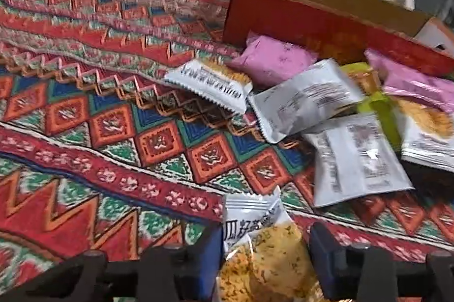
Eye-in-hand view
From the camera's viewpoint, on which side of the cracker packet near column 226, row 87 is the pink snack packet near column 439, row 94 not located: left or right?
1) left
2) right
1

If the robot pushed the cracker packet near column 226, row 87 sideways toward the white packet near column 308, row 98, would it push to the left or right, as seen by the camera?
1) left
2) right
2

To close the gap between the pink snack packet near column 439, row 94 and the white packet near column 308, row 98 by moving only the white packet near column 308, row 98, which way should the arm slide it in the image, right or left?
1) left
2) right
2

